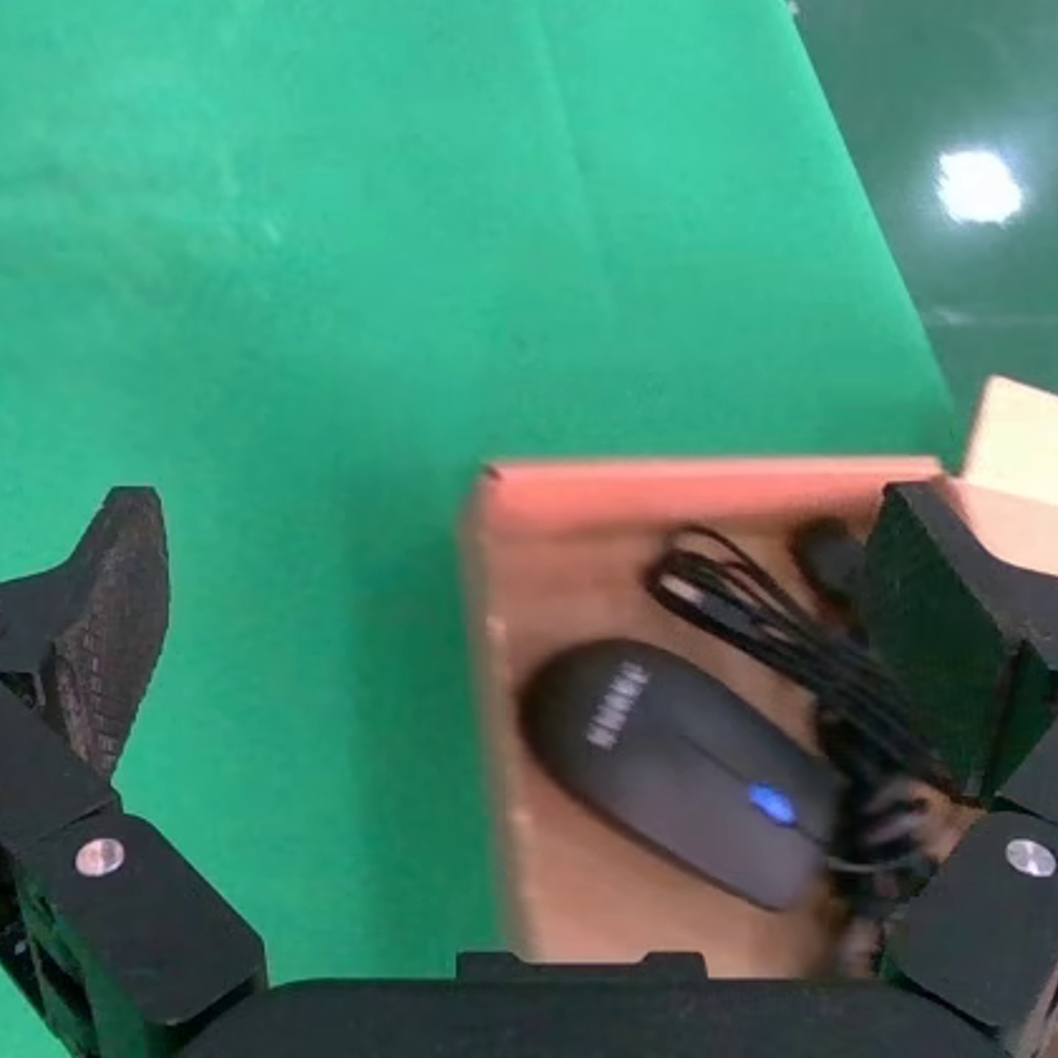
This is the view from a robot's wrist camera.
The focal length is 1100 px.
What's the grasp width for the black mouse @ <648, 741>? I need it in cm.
approx. 5.7 centimeters
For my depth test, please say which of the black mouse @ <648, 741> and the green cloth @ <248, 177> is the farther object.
the green cloth
